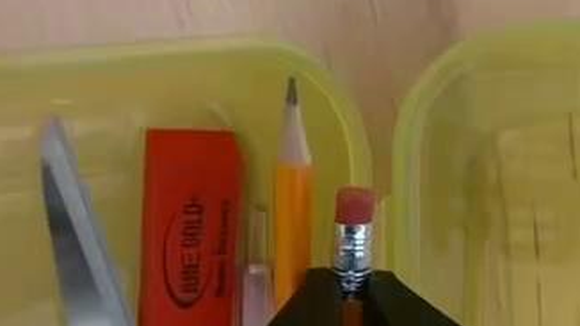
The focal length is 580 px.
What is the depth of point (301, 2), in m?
0.14
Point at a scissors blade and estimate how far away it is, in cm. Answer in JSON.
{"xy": [84, 289], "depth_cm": 13.3}
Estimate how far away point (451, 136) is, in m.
0.14
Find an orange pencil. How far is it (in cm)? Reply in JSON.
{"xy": [353, 255], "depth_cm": 10.2}
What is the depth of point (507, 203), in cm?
15.0
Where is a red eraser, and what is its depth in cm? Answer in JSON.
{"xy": [189, 243], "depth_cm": 13.1}
